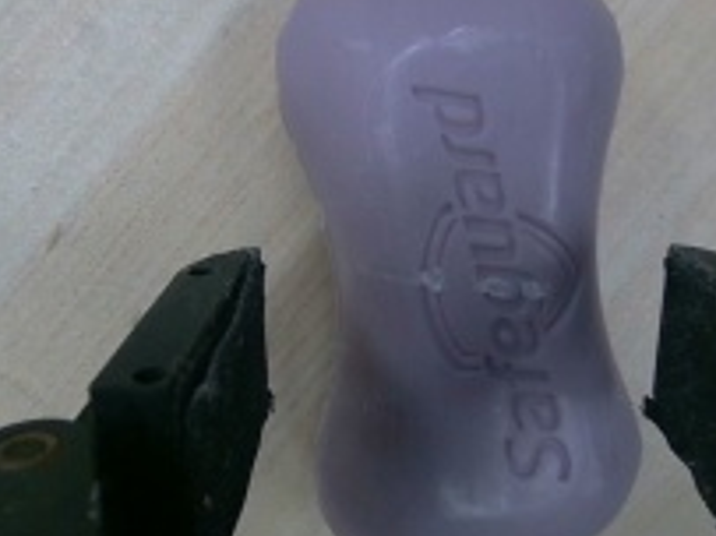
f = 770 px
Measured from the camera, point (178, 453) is 7 cm away.
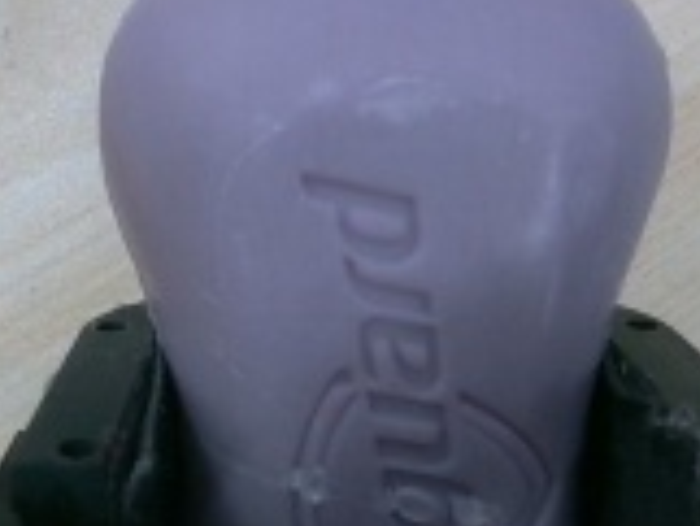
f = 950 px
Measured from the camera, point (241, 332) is 7 cm away.
